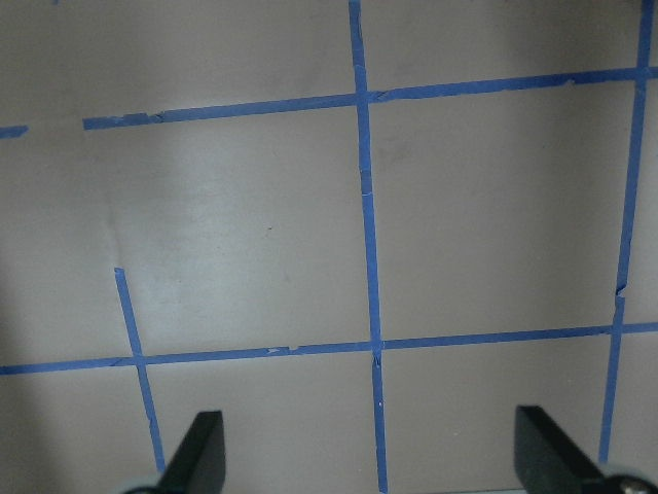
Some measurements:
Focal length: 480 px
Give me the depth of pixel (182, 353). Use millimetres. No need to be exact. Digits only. 489
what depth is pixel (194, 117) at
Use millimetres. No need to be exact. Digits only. 419
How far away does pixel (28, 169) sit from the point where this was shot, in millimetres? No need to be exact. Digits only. 435
